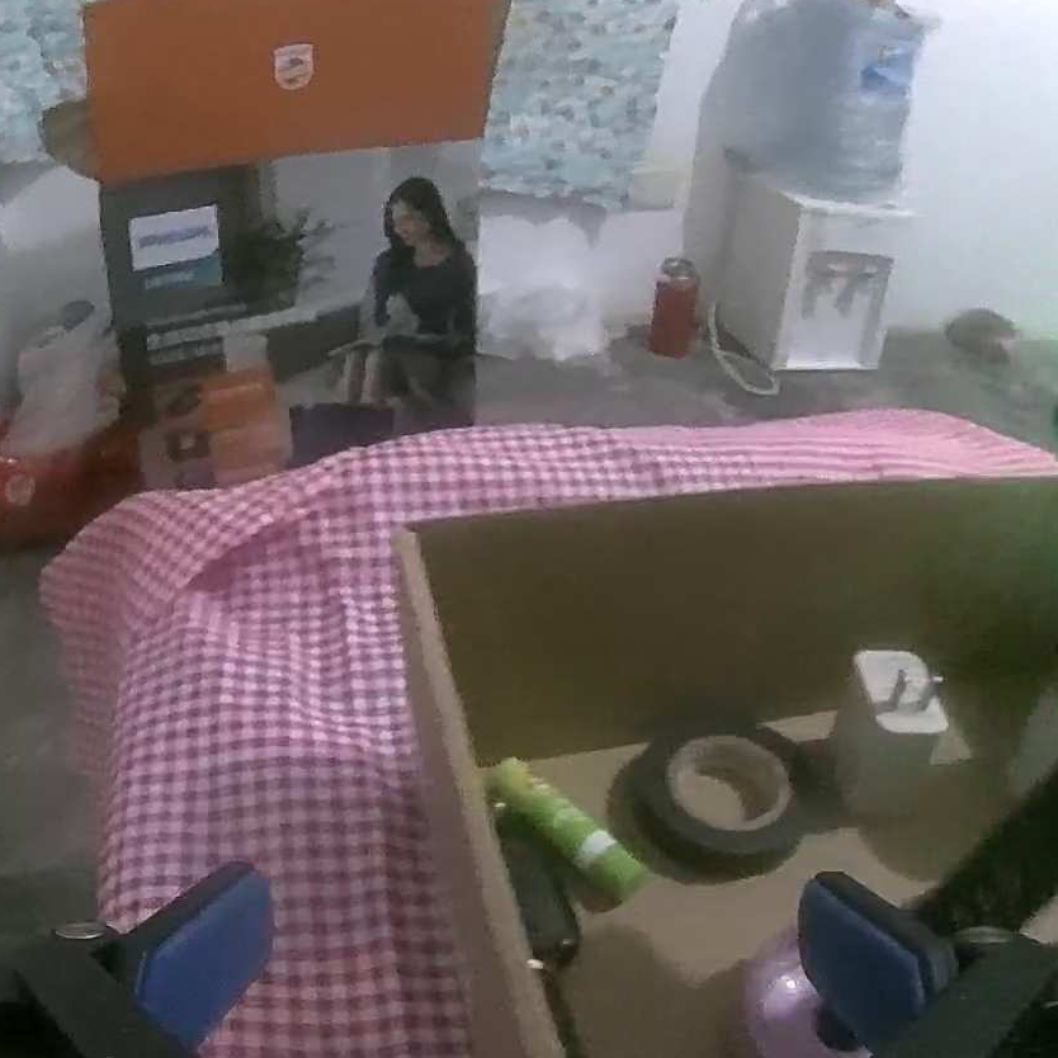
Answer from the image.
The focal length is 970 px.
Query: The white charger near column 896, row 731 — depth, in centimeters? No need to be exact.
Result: It's roughly 32 centimeters from the lens.
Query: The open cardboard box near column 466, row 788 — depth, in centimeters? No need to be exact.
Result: It's roughly 21 centimeters from the lens.
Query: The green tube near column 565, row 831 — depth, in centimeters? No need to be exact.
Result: It's roughly 32 centimeters from the lens.
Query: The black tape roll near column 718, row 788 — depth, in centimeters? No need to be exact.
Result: It's roughly 36 centimeters from the lens.
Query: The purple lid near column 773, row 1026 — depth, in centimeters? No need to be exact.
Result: It's roughly 26 centimeters from the lens.
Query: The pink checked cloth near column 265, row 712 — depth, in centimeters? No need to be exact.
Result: It's roughly 36 centimeters from the lens.
